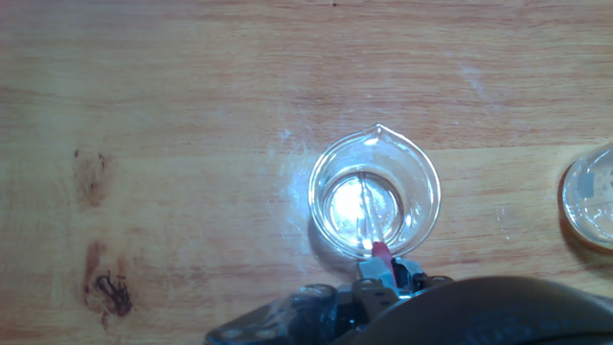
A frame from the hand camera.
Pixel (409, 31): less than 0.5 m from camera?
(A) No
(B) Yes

(B)

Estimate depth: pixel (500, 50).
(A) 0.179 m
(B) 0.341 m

(B)

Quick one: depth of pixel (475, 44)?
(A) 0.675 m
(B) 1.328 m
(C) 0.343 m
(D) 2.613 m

(C)

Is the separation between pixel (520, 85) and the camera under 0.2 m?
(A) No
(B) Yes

(A)

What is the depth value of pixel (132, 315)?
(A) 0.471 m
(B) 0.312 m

(B)

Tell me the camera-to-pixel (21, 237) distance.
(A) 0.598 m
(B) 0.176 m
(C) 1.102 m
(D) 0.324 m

(D)

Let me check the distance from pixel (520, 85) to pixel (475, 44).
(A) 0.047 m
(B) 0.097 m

(A)

